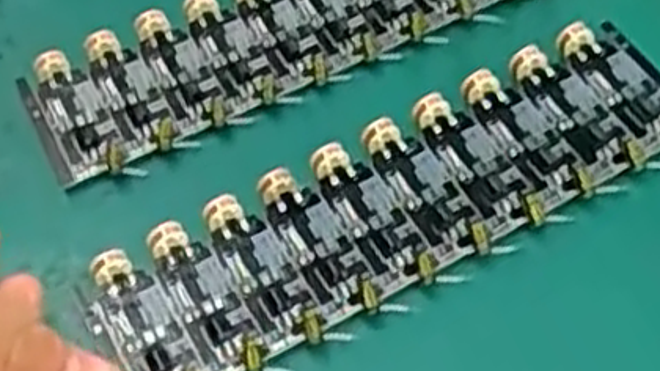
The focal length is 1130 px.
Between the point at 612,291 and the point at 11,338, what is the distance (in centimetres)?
14.0

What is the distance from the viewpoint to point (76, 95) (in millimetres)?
315

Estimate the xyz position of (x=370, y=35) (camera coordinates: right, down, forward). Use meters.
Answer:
(0.012, -0.043, 0.327)

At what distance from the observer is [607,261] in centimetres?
28.0

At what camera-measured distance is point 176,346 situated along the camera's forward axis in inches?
10.55

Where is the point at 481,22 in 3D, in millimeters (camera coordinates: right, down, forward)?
(44, -47, 330)

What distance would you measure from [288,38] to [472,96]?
5.7 centimetres

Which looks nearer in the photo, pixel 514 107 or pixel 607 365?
pixel 607 365

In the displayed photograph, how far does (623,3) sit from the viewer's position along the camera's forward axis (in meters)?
0.326

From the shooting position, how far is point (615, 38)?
31.6 centimetres

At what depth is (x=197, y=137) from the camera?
12.16 inches

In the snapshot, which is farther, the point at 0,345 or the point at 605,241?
the point at 605,241

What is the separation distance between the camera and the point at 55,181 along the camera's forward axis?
0.302 m

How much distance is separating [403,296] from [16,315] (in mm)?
92

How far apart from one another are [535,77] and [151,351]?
0.418ft

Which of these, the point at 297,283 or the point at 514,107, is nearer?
the point at 297,283

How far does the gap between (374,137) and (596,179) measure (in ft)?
0.189

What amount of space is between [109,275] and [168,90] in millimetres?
63

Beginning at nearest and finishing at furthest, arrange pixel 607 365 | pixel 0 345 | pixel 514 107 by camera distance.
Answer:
pixel 0 345
pixel 607 365
pixel 514 107

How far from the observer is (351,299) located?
0.900 feet

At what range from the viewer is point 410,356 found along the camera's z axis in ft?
0.880

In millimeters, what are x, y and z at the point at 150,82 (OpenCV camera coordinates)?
(-51, -29, 319)

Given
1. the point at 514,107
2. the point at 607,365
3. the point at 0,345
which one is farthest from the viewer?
the point at 514,107
